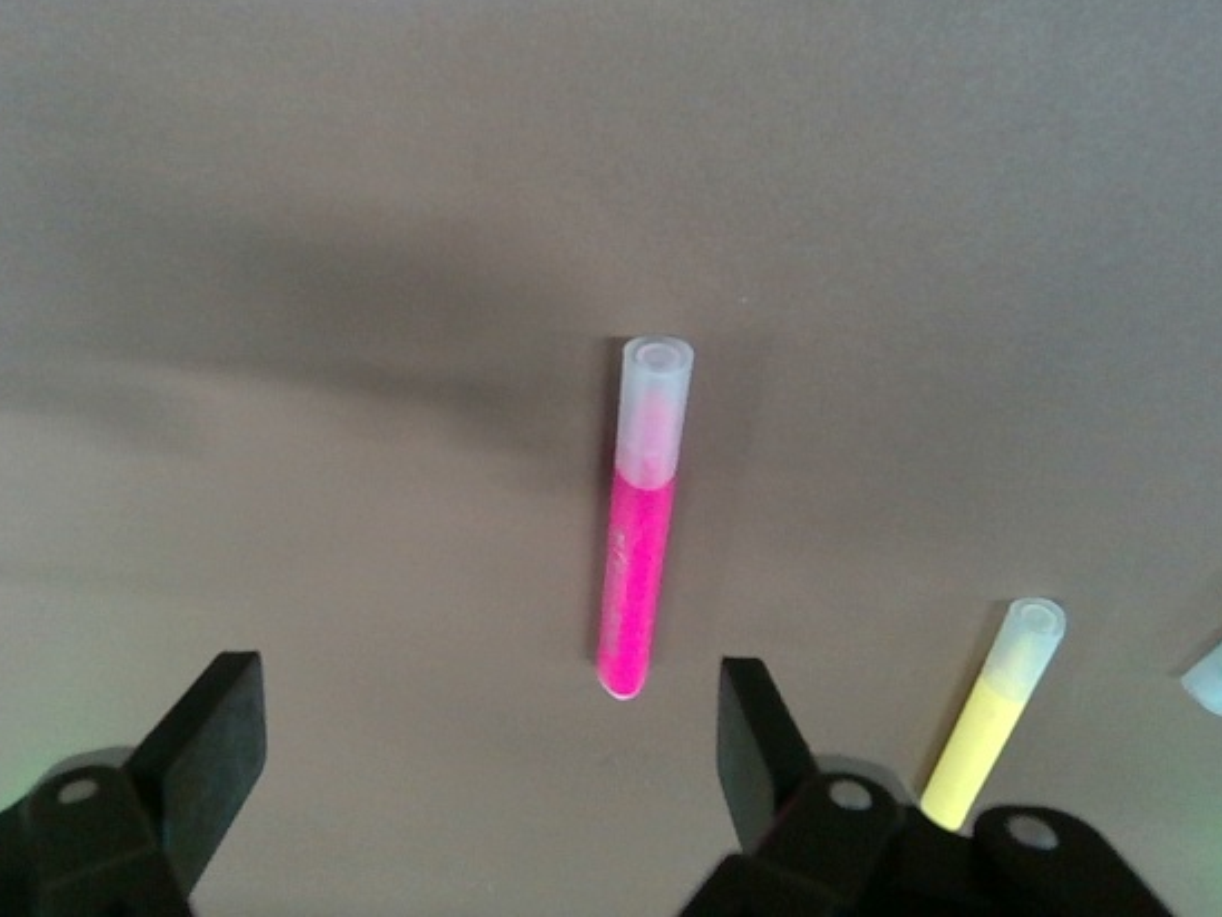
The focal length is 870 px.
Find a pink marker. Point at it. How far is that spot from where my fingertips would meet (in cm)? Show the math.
Where the fingertips would meet: pixel (489, 717), depth ~ 16.4 cm
Pink marker: pixel (654, 360), depth ~ 19.8 cm
Ahead = object depth - fingertip depth = 19.8 - 16.4 = 3.4 cm
Right of the fingertips ~ 3.6 cm
Down from the fingertips ~ -6.9 cm
Total distance = sqrt(ahead**2 + right**2 + down**2) = sqrt(3.4**2 + 3.6**2 + (-6.9)**2) = 8.5 cm
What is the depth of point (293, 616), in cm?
26.5
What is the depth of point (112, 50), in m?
0.156
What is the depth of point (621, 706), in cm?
29.8
